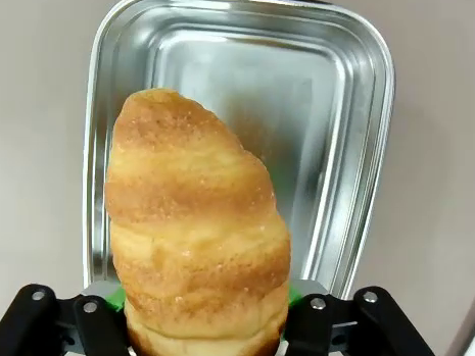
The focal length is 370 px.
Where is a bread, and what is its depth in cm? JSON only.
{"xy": [201, 243], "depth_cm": 8.4}
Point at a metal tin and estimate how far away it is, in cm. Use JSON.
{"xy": [294, 71], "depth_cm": 18.7}
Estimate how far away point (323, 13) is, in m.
0.134
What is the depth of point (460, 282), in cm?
19.5
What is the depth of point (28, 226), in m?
0.243
